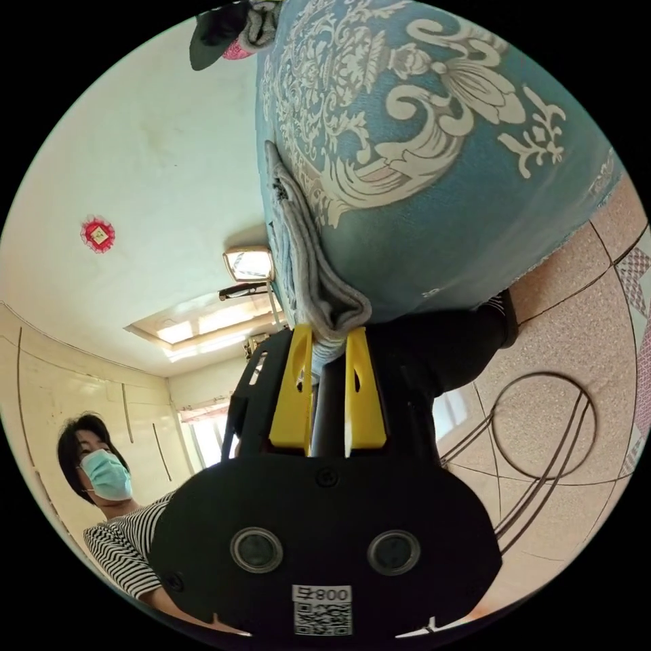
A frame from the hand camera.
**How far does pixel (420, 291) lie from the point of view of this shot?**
About 16.1 centimeters

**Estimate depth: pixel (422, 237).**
About 10.3 centimeters

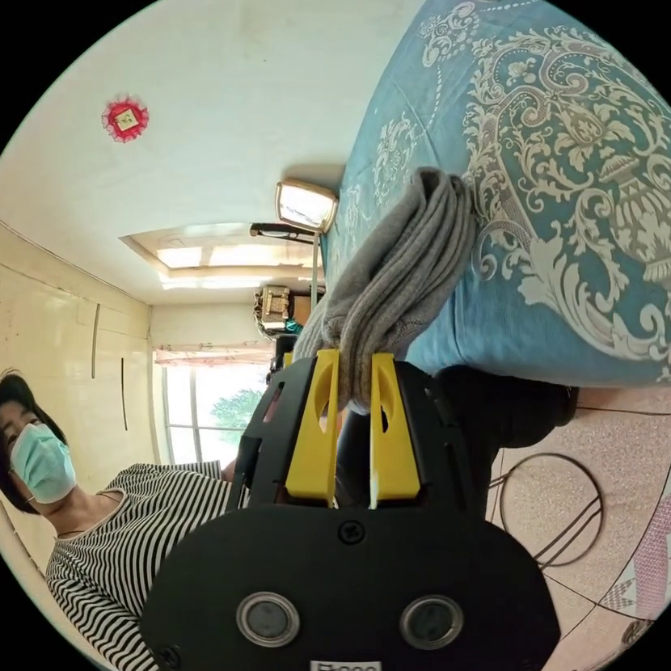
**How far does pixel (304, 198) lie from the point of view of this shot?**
About 120.1 centimeters

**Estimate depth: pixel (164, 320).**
About 331.3 centimeters

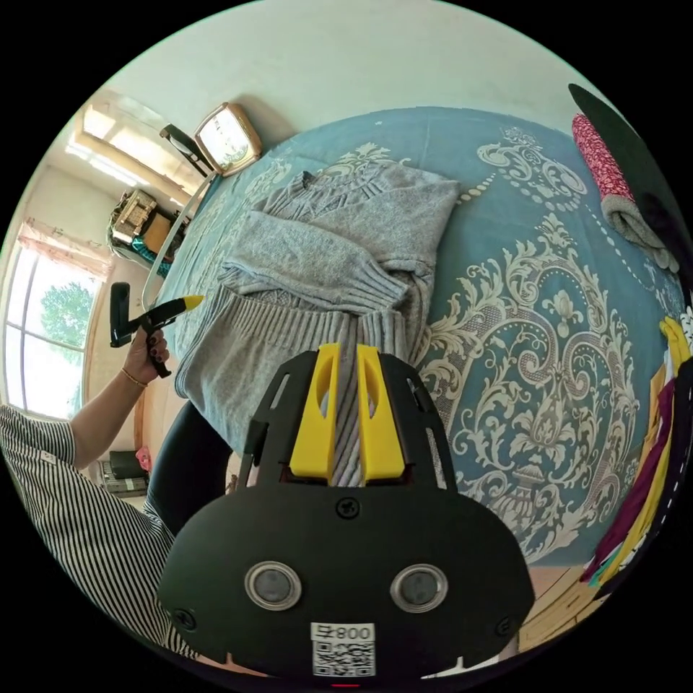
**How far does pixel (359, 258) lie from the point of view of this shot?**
About 25.3 centimeters

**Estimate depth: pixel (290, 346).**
About 28.7 centimeters

